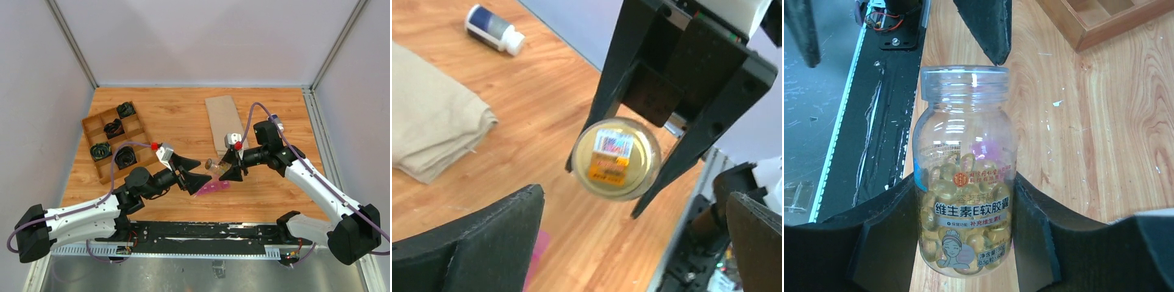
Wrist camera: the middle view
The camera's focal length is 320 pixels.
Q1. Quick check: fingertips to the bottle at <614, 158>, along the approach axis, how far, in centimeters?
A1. 1.5 centimeters

